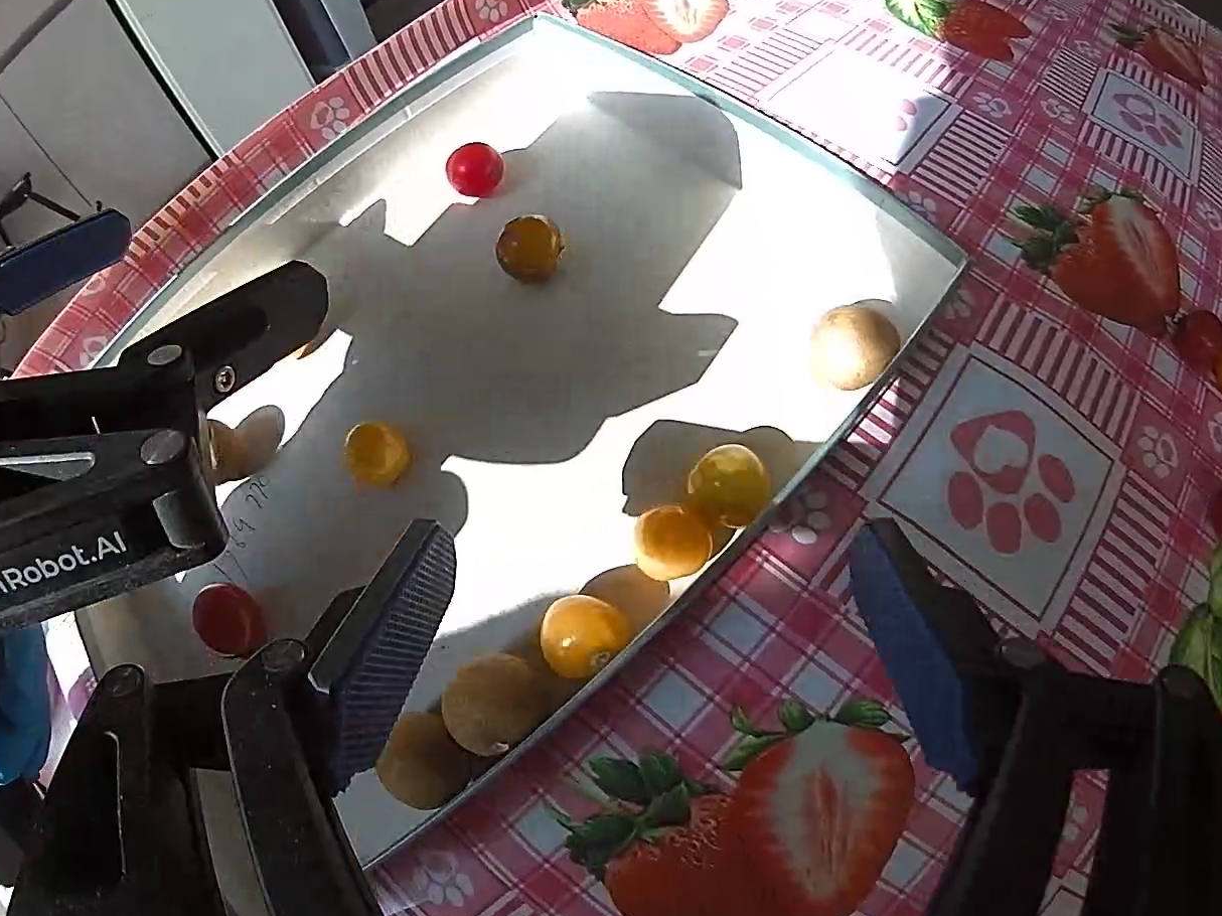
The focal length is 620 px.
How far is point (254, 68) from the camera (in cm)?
98.3
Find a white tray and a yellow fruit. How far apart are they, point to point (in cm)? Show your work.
White tray: pixel (557, 409), depth: about 18.2 cm
Yellow fruit: pixel (668, 536), depth: about 15.0 cm
Difference across the image: about 4.4 cm
Depth difference = 18.2 - 15.0 = 3.2 cm
Total distance = sqrt(difference across the image^2 + depth difference^2) = sqrt(4.4^2 + 3.2^2) = 5.4 cm
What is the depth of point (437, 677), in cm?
14.6
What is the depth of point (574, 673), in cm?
13.5
